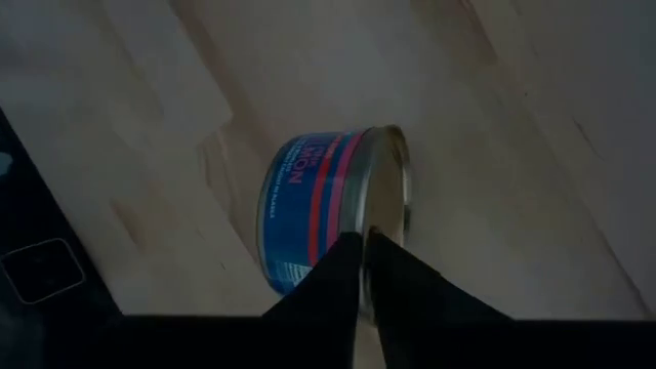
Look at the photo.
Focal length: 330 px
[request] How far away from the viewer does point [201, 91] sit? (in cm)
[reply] 22.1 cm
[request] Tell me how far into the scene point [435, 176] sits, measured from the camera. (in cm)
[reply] 18.1 cm
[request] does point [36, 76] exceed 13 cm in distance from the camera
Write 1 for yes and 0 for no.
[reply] 1
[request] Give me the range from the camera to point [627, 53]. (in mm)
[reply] 145 mm
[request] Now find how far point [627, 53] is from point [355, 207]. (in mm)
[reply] 142 mm
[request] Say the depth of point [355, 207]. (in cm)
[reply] 11.3 cm
